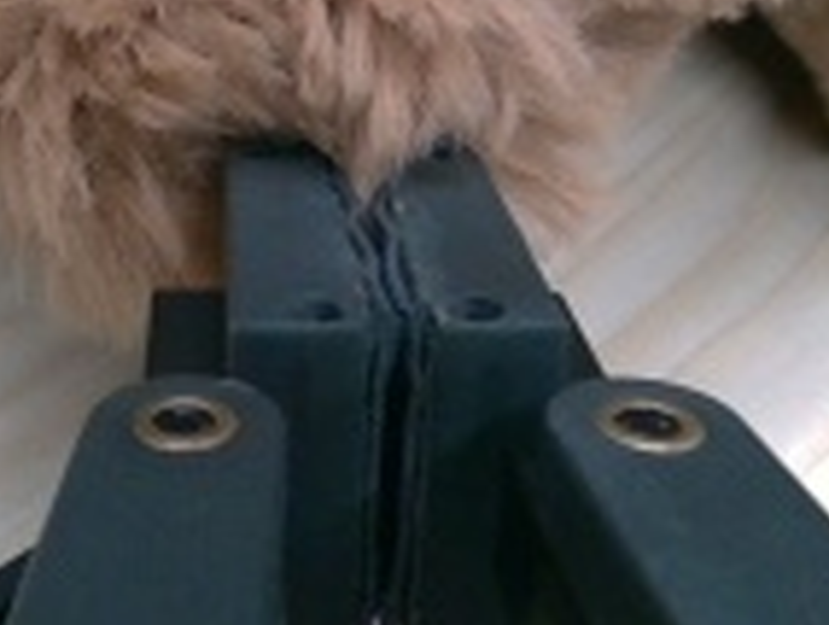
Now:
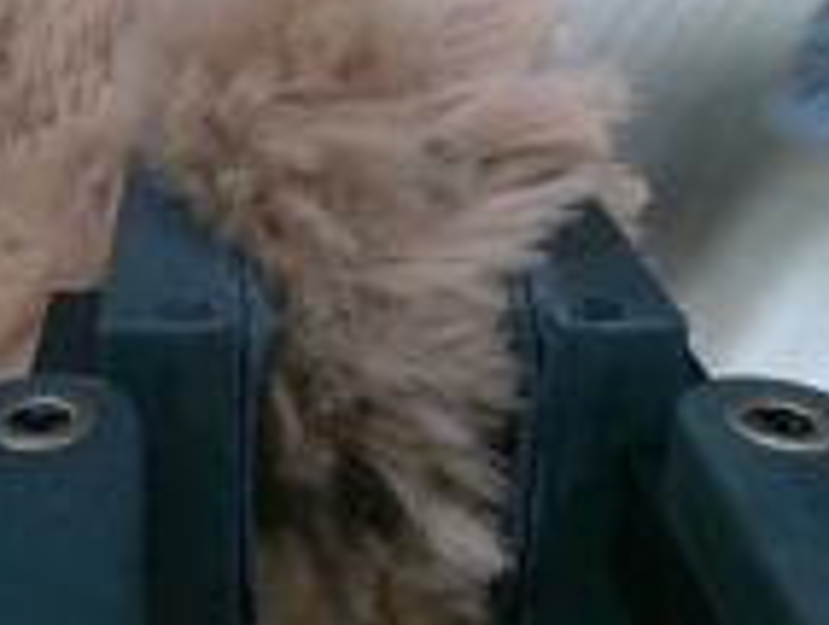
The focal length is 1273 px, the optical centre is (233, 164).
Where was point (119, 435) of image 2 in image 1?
on the gripper
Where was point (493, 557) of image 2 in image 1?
moved
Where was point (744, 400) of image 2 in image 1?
on the gripper
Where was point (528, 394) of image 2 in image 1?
on the gripper
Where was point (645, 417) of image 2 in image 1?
on the gripper
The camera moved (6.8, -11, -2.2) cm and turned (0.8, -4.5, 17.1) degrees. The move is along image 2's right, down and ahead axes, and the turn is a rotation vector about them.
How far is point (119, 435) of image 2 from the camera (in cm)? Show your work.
In image 1: it moves with the camera, so can't triangulate
Estimated depth ≈ 7.1 cm
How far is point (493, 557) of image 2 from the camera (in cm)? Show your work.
In image 1: it moved, so can't triangulate
Estimated depth ≈ 8.4 cm
